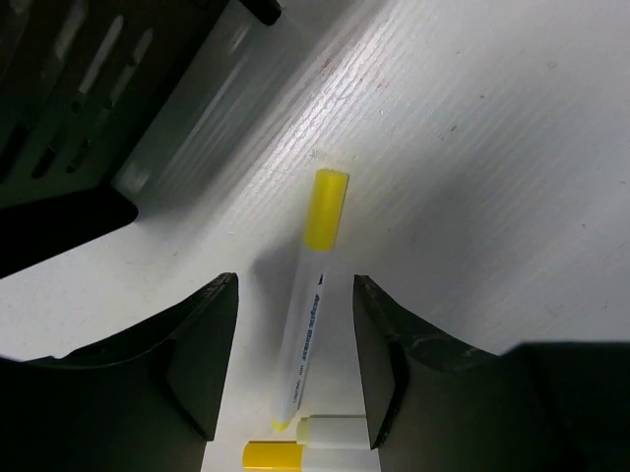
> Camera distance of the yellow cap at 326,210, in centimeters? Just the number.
15.1
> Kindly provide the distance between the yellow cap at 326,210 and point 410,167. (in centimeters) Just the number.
3.6
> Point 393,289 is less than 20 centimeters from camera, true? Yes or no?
yes
